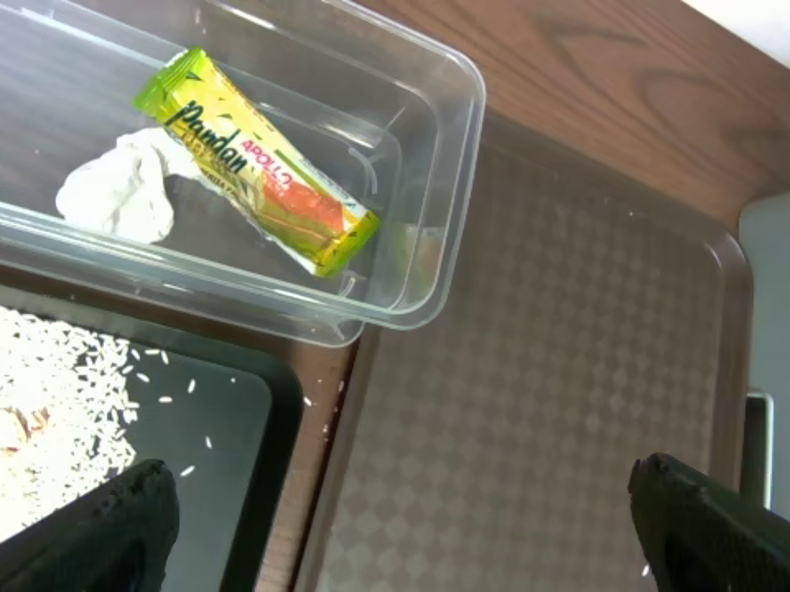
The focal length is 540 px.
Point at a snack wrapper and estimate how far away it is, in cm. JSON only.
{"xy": [292, 203], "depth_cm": 29.7}
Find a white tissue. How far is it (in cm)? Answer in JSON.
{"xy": [112, 203], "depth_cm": 24.7}
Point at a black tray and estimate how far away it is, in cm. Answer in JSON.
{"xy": [244, 411], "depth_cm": 28.8}
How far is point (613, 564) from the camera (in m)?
0.356
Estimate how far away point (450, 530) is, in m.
0.318
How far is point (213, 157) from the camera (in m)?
0.277
